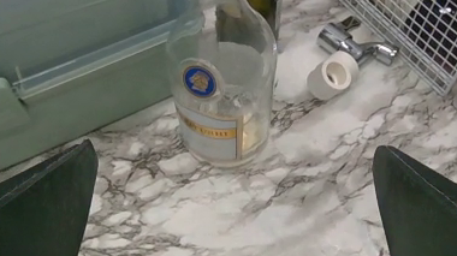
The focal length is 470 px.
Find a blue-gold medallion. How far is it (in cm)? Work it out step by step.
Location: (199, 79)
Edge pixels: (186, 68), (213, 94)
Size in pixels = sqrt((213 - 186)**2 + (94 - 68)**2) = 37 px
Actual size ~ 2.7 cm
Depth = focal length * actual size / size in pixels = 470 * 2.7 / 37 = 34.3 cm
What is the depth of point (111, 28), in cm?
39.1
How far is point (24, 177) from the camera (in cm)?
11.3
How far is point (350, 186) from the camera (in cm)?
45.2
